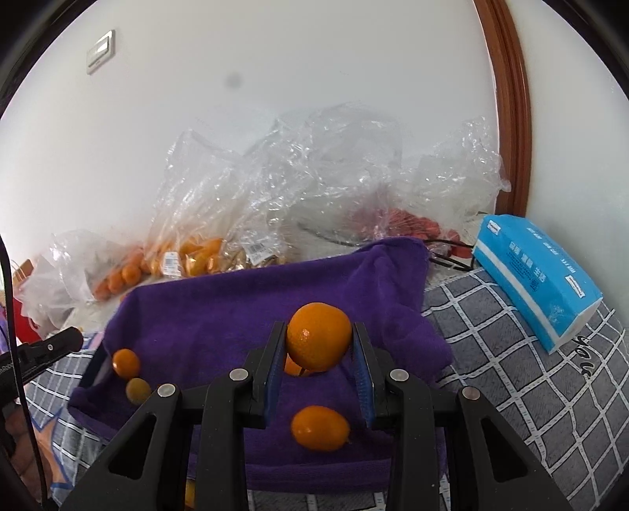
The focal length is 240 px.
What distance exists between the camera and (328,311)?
10.9 cm

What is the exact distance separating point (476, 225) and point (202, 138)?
0.419 metres

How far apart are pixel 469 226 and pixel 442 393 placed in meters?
0.336

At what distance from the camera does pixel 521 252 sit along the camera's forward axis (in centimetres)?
16.8

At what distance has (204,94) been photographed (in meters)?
0.288

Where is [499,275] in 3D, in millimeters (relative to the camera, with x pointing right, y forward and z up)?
(189, 204, -8)

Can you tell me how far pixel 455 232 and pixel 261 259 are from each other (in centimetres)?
26.6

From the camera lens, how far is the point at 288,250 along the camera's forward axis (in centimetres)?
30.0

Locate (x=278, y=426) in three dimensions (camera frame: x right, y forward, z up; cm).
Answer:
(-2.9, 14.4, -11.3)

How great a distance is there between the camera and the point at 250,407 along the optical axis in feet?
0.209

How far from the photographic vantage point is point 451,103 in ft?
1.019

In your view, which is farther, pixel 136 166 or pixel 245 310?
pixel 136 166

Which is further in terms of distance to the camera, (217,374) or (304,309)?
(217,374)

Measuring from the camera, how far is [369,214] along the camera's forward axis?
10.70 inches

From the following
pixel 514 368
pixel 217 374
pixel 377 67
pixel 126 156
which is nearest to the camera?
pixel 514 368

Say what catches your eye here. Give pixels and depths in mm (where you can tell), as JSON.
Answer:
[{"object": "yellowish fruit", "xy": [137, 390], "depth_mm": 150}, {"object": "large orange", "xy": [319, 341], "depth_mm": 99}, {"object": "oval orange fruit", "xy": [320, 427], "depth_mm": 120}, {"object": "blue tissue pack", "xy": [538, 283]}]

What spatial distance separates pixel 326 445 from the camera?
4.47 inches

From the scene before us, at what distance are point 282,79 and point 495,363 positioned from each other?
1.461 feet
